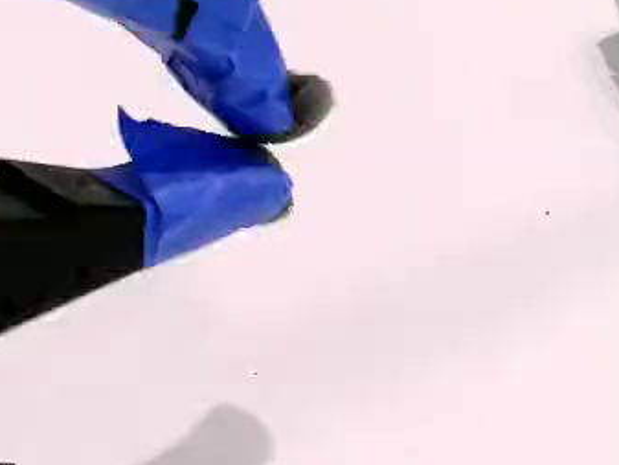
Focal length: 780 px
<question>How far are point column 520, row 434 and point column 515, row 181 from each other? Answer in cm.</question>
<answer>I'd say 8.9 centimeters.</answer>
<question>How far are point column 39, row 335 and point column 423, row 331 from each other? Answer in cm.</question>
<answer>I'd say 9.0 centimeters.</answer>
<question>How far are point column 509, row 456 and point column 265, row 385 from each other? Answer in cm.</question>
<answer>I'd say 5.1 centimeters.</answer>
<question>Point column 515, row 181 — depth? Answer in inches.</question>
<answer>Somewhere near 8.3 inches.</answer>
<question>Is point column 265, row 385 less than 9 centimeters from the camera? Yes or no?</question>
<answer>No</answer>
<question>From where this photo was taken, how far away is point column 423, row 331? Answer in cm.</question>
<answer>Estimated at 16.8 centimeters.</answer>
